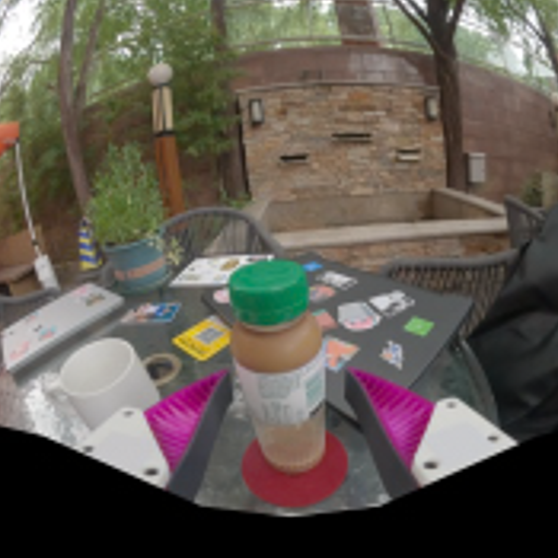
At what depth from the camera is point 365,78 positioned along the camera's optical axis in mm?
2597

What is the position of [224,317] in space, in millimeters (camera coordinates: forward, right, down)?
(400, -79, 56)

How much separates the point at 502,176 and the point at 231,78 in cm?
385.2

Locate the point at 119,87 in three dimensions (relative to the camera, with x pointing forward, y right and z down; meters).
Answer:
(2.164, -1.840, -2.104)

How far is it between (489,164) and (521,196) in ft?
2.805

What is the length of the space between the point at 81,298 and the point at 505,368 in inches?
32.53

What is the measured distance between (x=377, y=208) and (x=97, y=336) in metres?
3.320

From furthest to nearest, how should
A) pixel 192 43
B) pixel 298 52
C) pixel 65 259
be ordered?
pixel 65 259
pixel 298 52
pixel 192 43

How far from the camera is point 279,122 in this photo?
9.383 ft

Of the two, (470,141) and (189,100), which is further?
(470,141)

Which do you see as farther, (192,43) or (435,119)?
(435,119)

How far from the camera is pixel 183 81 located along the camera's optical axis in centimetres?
210.1

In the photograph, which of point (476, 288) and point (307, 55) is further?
point (307, 55)

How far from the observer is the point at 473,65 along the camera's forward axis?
2.204 meters

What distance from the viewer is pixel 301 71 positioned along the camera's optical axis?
2633 millimetres

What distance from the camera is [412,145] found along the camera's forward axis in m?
2.824

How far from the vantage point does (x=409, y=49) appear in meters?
2.322

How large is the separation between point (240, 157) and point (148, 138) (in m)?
1.166

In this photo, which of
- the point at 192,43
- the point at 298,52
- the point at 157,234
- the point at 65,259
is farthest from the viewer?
the point at 65,259

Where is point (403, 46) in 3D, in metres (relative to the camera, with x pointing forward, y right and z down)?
(2.324, 1.569, -2.964)

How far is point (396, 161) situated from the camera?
293.4cm

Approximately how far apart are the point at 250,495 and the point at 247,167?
3.316 meters

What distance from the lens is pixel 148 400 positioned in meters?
0.221
